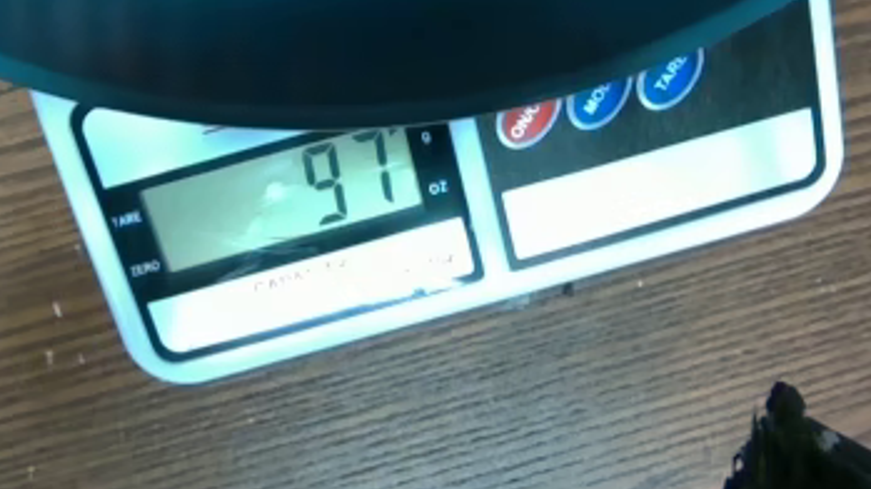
The display at (313,188) is approximately 0.017 metres in width.
